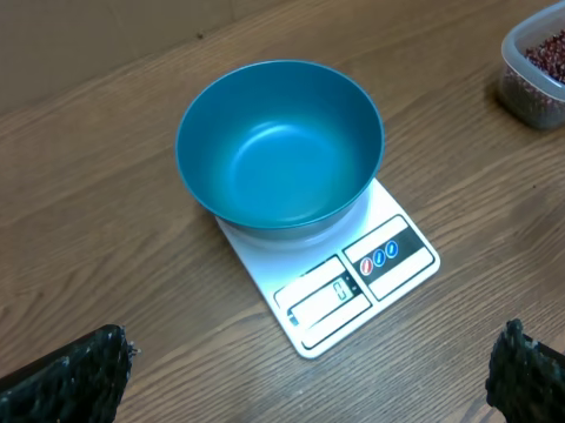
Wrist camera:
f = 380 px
1. How far away from the viewer does the surface at x=562, y=286 sit (centimeters)?
32.8
2. Guess how far the surface at x=353, y=185 is from the lens. Measure in centimeters.
33.6
3. What's the range from the camera to the surface at x=378, y=389 (centimeters)?
30.7
4. Is the surface at x=238, y=355 farther from the camera than the surface at x=157, y=223? Return a boolean.
False
5. Along the viewing direction, how far away is the surface at x=75, y=159 (centimeters)?
45.3
6. Looking at this photo, what's the depth of the surface at x=542, y=33 (centimeters)?
41.1
